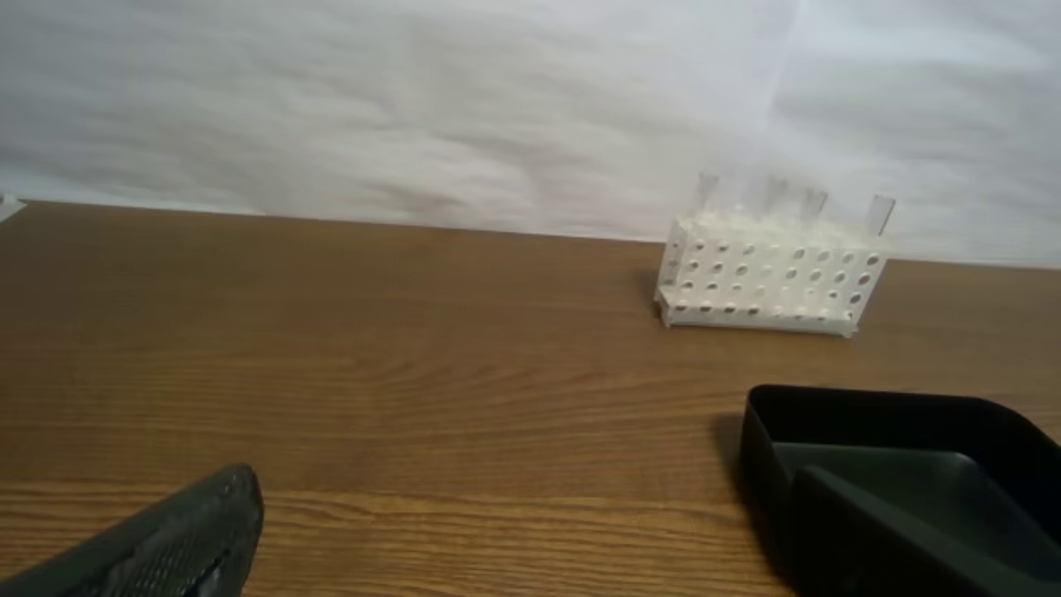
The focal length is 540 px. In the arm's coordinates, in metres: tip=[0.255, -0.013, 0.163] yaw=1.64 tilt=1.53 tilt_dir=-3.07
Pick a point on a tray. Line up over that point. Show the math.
Tray: at (897, 481)
Spot straight below the gripper: below the image
Offset right in the image: about 0.250 m
Offset up in the image: about 0.180 m
Image right, in the arm's axes = (cos(yaw), sin(yaw)) = (cos(1.64), sin(1.64)) = (-0.069, 0.998)
Image up, in the arm's axes = (-sin(yaw), cos(yaw)) = (-0.998, -0.069)
Move = offset right * image right + offset up * image up = 0.250 * (-0.069, 0.998) + 0.180 * (-0.998, -0.069) = (-0.197, 0.237) m
New position = tip + move = (0.255, -0.013) + (-0.197, 0.237) = (0.058, 0.224) m
Length of the move = sqrt((-0.197)^2 + 0.237^2) = 0.308 m
Lined up already (within 0.02 m)? 0.308 >= 0.02, so no
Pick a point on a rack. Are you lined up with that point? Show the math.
Rack: at (771, 272)
Spot straight below the gripper: below the image
Offset right in the image: about 0.210 m
Offset up in the image: about 0.343 m
Image right, in the arm's axes = (cos(yaw), sin(yaw)) = (cos(1.64), sin(1.64)) = (-0.069, 0.998)
Image up, in the arm's axes = (-sin(yaw), cos(yaw)) = (-0.998, -0.069)
Move = offset right * image right + offset up * image up = 0.210 * (-0.069, 0.998) + 0.343 * (-0.998, -0.069) = (-0.357, 0.186) m
New position = tip + move = (0.255, -0.013) + (-0.357, 0.186) = (-0.102, 0.173) m
Length of the move = sqrt((-0.357)^2 + 0.186^2) = 0.403 m
Lined up (within 0.02 m)? 0.403 >= 0.02, so no
